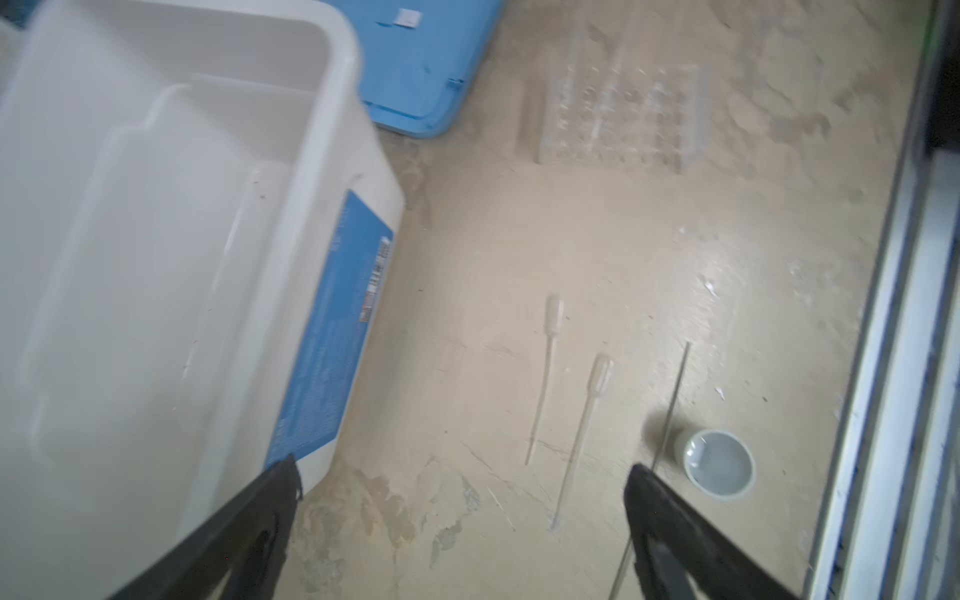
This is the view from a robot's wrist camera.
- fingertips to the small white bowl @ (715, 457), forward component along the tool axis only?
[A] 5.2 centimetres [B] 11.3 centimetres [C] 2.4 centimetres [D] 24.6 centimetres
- B
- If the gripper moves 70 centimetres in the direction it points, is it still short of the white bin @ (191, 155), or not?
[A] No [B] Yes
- A
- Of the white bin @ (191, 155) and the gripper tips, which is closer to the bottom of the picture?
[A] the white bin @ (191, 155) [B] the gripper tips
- B
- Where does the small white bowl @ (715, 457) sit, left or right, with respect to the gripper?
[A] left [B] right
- B
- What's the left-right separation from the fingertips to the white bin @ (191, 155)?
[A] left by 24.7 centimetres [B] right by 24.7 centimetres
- A
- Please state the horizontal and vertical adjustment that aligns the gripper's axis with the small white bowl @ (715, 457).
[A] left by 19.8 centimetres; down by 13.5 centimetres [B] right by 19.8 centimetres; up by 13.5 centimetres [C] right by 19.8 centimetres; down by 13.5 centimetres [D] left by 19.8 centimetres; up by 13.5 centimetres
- C
